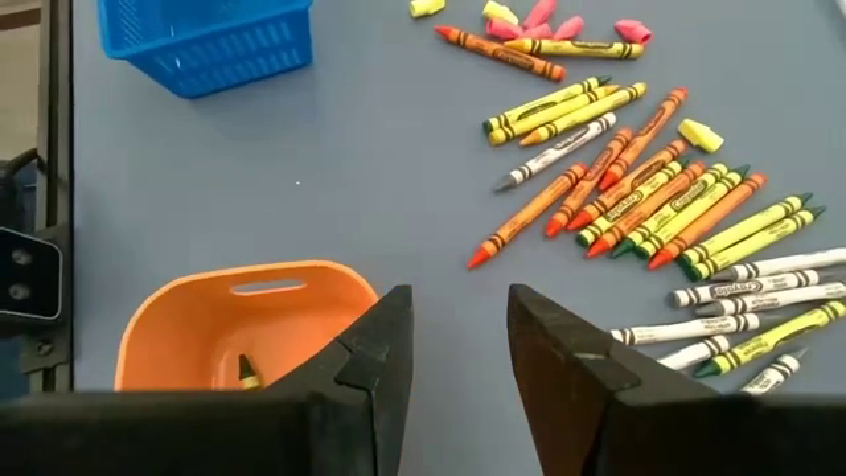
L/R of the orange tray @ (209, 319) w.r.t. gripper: left
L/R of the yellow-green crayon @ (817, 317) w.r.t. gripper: right
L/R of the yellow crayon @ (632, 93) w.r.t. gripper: right
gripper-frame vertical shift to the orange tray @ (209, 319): down: 5.4 centimeters
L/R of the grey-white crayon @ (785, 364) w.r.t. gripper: right
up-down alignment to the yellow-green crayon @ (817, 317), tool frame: down: 6.3 centimeters
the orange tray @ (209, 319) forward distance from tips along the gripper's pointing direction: 8.2 centimeters
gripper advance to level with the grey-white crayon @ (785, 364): 8.5 centimeters
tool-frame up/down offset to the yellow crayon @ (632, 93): up: 4.5 centimeters
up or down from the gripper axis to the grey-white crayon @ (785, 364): down
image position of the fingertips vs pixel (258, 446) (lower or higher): higher
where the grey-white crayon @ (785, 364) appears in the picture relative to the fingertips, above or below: below
